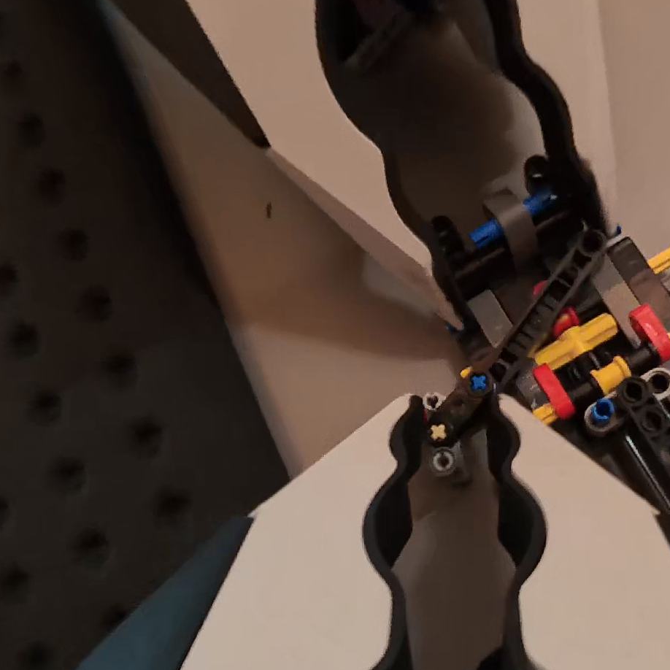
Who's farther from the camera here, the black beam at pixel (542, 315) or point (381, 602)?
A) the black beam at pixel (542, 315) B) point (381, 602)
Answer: A) the black beam at pixel (542, 315)
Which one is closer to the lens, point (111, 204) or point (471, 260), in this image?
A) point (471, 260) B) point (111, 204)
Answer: A) point (471, 260)
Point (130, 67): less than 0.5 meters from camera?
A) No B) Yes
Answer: B) Yes
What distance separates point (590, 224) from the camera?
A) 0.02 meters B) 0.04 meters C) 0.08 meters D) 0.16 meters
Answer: D) 0.16 meters
